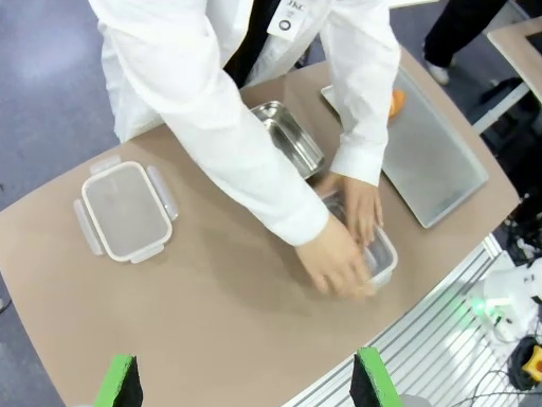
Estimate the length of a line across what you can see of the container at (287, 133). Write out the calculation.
Real size ≈ 18.4 cm
Opposite edges: (262, 103), (317, 171)
Apparent size = √((317 - 262)² + (171 - 103)²) = 87 px
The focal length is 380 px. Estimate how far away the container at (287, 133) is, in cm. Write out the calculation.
Depth = focal length × real size / apparent size = 380 × 18.4 / 87 = 80.4 cm
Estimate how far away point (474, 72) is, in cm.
233.1
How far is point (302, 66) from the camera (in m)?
1.70
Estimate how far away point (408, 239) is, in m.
0.79
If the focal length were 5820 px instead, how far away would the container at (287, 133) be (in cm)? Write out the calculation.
Depth = focal length × real size / apparent size = 5820 × 18.4 / 87 = 1230.9 cm
